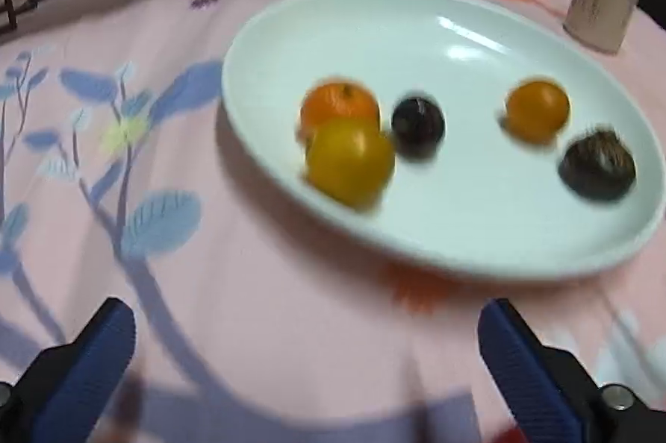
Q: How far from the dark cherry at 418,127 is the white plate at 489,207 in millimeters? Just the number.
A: 53
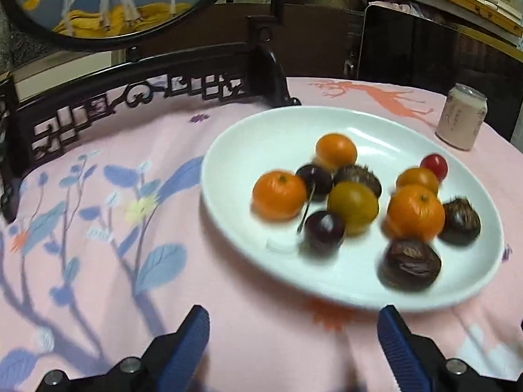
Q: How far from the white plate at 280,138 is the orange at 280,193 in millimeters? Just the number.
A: 112
